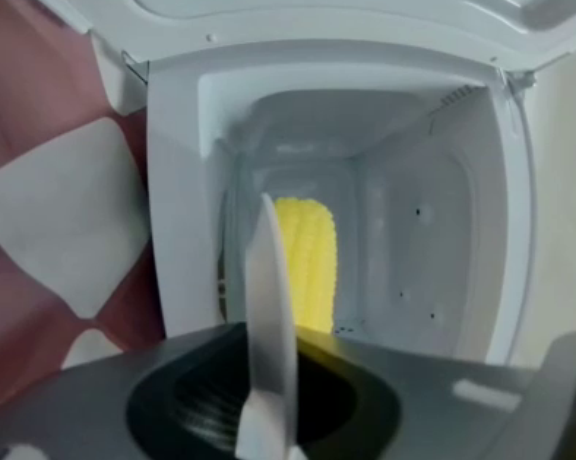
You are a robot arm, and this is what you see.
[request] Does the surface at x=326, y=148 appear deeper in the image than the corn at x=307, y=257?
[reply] Yep.
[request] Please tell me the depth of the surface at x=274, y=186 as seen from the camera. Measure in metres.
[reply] 0.357 meters.
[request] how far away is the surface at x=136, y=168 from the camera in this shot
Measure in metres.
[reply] 0.097 meters.
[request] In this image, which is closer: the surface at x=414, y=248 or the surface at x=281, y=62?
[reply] The surface at x=281, y=62.
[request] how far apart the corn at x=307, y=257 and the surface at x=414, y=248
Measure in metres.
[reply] 0.193 meters.
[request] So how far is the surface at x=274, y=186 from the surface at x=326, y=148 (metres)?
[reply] 0.104 meters.
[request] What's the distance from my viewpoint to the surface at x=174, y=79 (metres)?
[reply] 0.083 meters.
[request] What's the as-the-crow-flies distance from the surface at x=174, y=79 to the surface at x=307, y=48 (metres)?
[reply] 0.065 meters.
